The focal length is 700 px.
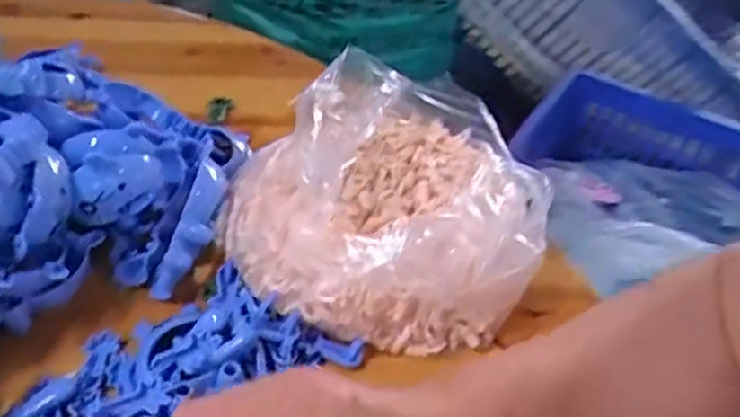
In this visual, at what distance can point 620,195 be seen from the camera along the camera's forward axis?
130.7 cm

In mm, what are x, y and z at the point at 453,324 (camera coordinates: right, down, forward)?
(49, 69, 414)

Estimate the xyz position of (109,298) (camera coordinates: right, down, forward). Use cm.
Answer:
(-15.8, 5.5, 42.4)

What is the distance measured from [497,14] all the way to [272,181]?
1144mm

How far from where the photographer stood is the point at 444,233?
1.279ft

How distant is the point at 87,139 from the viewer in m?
0.437

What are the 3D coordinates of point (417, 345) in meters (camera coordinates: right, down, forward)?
(0.027, 0.079, 0.404)

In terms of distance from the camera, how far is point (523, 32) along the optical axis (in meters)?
1.460

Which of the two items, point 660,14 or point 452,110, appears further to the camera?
point 660,14

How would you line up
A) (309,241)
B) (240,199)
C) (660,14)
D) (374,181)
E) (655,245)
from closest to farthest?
(309,241)
(240,199)
(374,181)
(655,245)
(660,14)

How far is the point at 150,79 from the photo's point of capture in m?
0.654

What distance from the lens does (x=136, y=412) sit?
1.125 ft

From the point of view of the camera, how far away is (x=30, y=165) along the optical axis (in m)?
0.378

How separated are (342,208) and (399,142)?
0.087m

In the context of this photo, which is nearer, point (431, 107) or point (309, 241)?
point (309, 241)

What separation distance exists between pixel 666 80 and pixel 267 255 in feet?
3.952

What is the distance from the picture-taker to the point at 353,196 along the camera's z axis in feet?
1.589

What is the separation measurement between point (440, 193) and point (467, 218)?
0.259 ft

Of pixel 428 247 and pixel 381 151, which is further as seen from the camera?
pixel 381 151

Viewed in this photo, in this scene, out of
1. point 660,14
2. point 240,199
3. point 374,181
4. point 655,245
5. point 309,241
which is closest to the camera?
point 309,241

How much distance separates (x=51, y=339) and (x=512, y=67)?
1240 millimetres

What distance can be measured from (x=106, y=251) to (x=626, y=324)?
0.304 m

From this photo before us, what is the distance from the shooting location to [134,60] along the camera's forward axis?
0.646 metres
